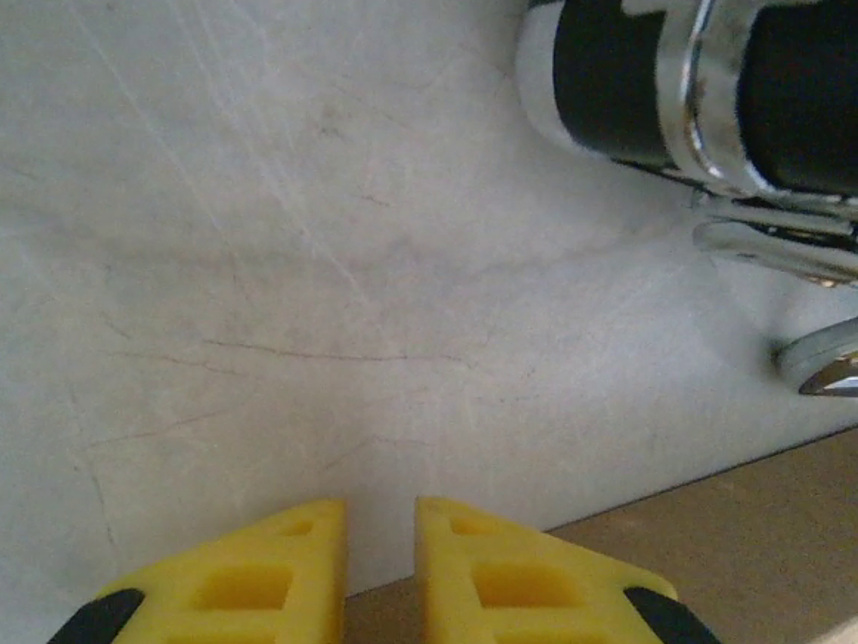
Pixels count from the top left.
- fingertip plane to the cardboard @ column 740, row 529: 0.03 meters
- the cardboard @ column 740, row 529 L/R of the jaws: right
- fingers-to-cardboard @ column 740, row 529 vertical offset, tool frame: 0.03 meters down
